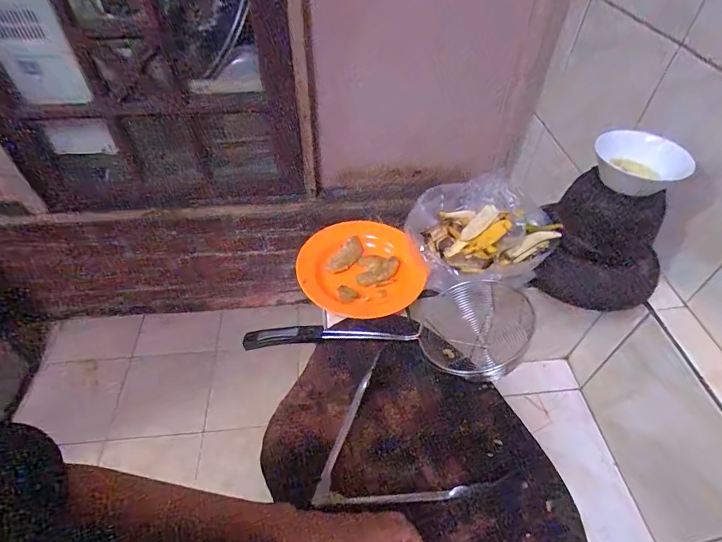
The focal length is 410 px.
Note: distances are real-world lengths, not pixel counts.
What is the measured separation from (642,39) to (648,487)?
90.9cm

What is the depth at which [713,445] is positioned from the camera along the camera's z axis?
62.6cm

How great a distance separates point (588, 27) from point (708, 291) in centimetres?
65.4

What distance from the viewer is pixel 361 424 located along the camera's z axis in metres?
0.51

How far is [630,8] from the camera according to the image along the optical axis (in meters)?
0.87

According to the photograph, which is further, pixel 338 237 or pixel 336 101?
pixel 336 101

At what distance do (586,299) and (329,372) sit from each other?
0.43 meters

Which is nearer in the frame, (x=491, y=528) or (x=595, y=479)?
(x=491, y=528)

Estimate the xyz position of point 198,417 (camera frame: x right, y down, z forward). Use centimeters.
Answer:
(-59.1, 53.2, 149.2)

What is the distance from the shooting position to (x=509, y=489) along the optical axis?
0.47m

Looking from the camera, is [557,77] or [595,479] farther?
[557,77]

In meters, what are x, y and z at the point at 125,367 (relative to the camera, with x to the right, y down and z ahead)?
(-0.822, 0.335, 1.434)

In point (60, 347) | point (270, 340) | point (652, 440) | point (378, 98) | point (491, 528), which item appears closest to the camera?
point (491, 528)

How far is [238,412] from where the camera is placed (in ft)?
4.95

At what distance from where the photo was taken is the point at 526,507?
0.46m

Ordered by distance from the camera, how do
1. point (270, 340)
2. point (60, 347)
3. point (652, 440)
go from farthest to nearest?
point (60, 347)
point (652, 440)
point (270, 340)

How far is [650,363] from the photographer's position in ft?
2.32

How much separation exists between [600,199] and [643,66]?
54.8cm

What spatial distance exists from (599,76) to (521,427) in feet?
2.93

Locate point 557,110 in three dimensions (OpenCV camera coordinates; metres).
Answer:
(0.519, -0.423, 1.083)

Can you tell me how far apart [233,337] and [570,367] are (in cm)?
110.5

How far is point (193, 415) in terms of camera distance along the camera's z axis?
1.49 meters

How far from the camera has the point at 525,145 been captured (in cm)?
118.1
